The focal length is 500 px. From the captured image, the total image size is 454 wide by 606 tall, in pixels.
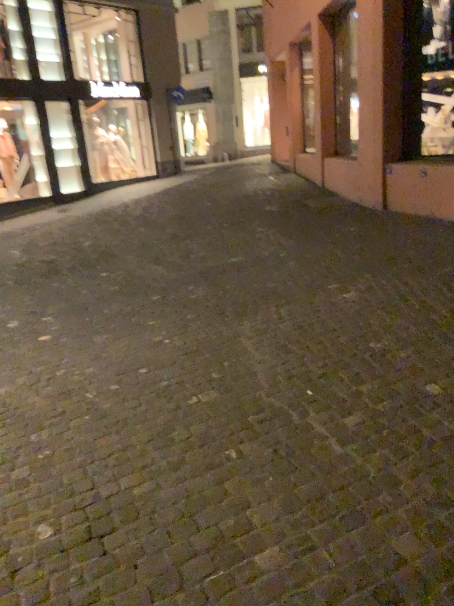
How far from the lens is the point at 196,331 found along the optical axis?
401 cm

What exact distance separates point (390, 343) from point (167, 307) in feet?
7.21

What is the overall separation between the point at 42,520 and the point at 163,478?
0.52m

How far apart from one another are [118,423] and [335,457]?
4.01 feet

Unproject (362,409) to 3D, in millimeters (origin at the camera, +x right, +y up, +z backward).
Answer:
(679, -565, -2521)

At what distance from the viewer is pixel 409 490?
6.29 feet

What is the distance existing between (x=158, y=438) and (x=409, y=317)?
202 cm

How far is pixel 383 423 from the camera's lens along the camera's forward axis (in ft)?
7.77

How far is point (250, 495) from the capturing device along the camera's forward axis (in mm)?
2035

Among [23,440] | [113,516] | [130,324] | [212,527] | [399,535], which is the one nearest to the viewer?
[399,535]

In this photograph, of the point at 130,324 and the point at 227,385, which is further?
the point at 130,324

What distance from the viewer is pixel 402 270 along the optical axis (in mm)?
4672

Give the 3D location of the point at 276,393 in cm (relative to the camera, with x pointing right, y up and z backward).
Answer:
(29, -54, -284)

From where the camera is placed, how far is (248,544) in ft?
5.85

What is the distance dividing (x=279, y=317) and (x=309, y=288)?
0.70m

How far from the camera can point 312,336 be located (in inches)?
139

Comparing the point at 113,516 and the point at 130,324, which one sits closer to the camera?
the point at 113,516

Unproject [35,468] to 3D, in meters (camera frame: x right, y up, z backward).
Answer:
(-0.94, -0.85, -2.49)

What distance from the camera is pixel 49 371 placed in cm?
369

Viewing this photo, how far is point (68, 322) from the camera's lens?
4.78m

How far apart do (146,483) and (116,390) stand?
1062mm

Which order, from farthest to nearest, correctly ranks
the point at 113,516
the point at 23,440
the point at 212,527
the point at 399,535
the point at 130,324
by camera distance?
1. the point at 130,324
2. the point at 23,440
3. the point at 113,516
4. the point at 212,527
5. the point at 399,535

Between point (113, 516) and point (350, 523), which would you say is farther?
point (113, 516)
